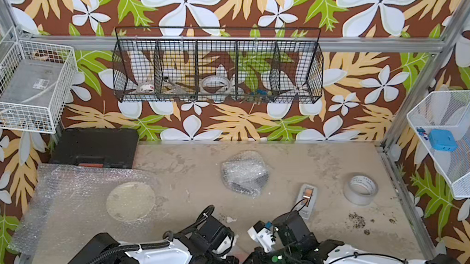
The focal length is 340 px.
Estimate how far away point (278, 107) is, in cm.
116.1
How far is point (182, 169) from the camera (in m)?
1.160
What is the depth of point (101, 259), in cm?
46.7
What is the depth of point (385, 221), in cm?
102.8
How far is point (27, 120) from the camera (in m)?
0.809
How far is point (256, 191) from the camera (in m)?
1.068
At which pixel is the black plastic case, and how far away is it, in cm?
(105, 147), 121.0 cm
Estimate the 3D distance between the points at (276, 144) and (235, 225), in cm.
39.4
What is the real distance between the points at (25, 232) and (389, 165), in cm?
122.8
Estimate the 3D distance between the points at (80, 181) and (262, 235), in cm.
61.3
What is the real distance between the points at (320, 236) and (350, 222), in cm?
11.1
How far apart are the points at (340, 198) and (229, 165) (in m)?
0.371
